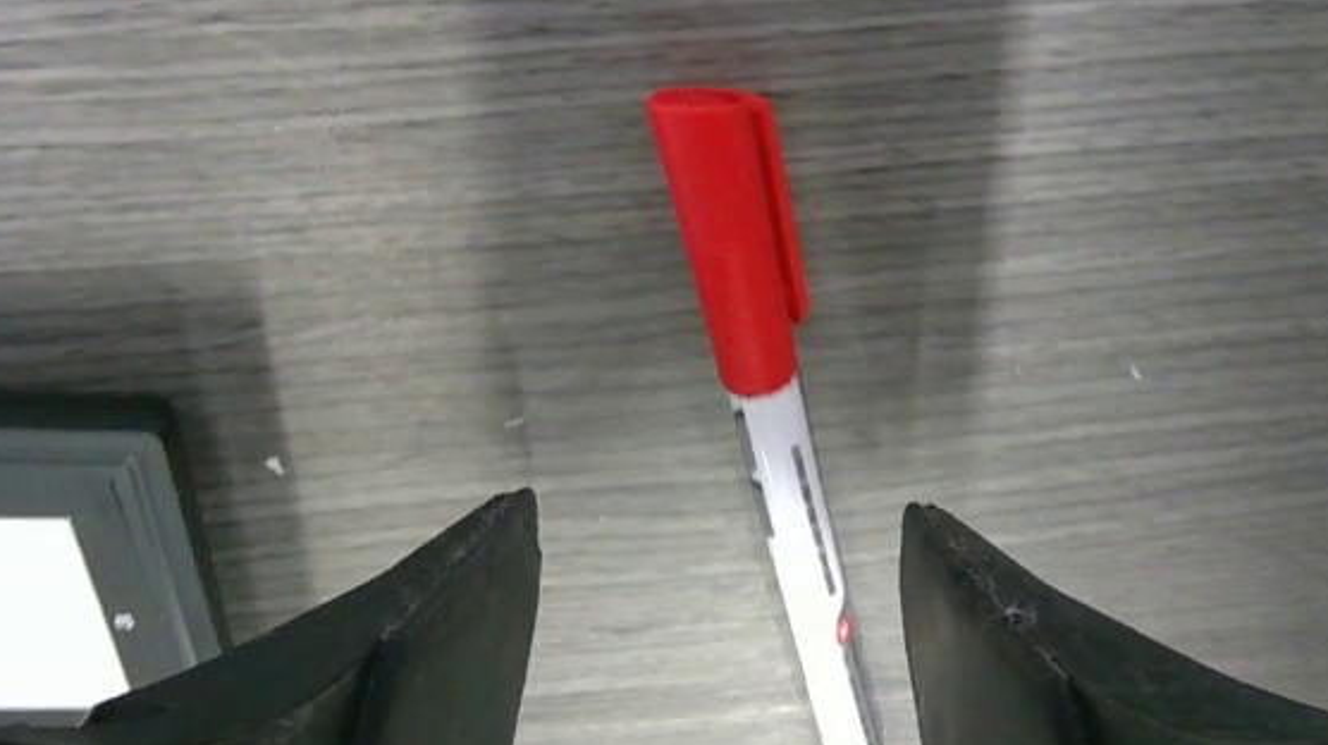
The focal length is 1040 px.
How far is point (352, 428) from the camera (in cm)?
15.0
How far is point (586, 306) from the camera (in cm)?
14.2
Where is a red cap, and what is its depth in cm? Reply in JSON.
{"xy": [708, 120], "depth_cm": 11.8}
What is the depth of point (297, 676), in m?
0.083
